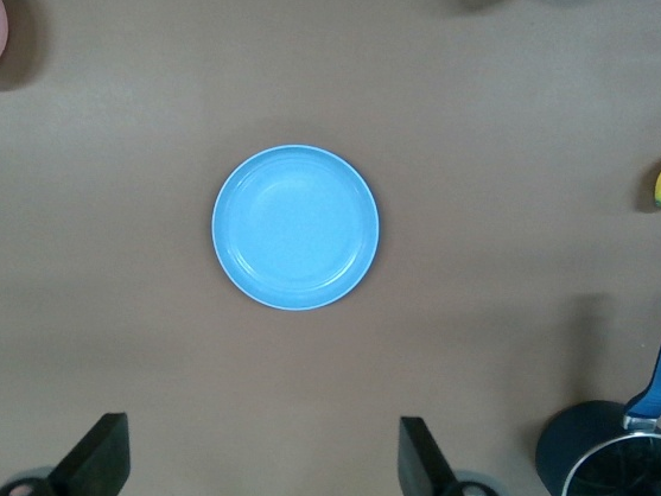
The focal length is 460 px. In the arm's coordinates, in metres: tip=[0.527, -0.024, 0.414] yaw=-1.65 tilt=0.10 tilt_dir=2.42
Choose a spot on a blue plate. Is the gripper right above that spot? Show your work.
Blue plate: pixel (293, 223)
Where the gripper would land: (306, 243)
Error right in the image ≈ -0.015 m
Error up in the image ≈ 0.025 m
Image right, in the arm's axes = (cos(yaw), sin(yaw)) = (cos(-1.65), sin(-1.65)) = (-0.079, -0.997)
Image up, in the arm's axes = (-sin(yaw), cos(yaw)) = (0.997, -0.079)
Move = error right × image right + error up × image up = -0.015 × (-0.079, -0.997) + 0.025 × (0.997, -0.079) = (0.026, 0.013) m
Goal = tip + move = (0.527, -0.024) + (0.026, 0.013) = (0.553, -0.011) m
Distance to move = √(0.026² + 0.013²) = 0.029 m
Lined up (within 0.02 m)? 0.029 ≥ 0.02, so no
